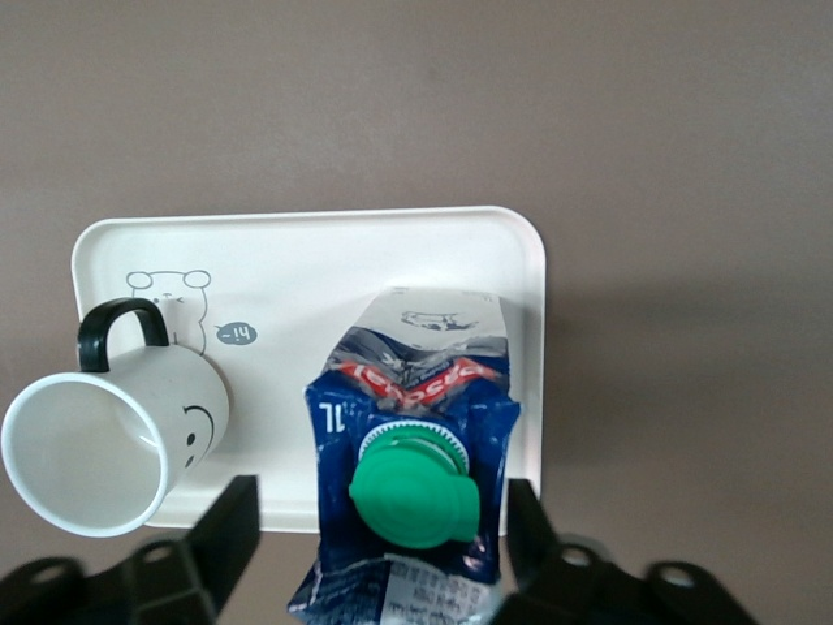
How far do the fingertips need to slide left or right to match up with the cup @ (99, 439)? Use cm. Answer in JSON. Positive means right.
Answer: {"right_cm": -19.3}
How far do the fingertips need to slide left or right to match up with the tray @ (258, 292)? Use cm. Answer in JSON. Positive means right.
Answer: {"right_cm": -9.4}
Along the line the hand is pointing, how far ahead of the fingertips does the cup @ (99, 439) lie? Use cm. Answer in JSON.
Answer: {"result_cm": 15.5}
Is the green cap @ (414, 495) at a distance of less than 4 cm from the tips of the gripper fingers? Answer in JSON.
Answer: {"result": true}
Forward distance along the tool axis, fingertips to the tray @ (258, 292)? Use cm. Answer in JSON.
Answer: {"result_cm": 17.6}
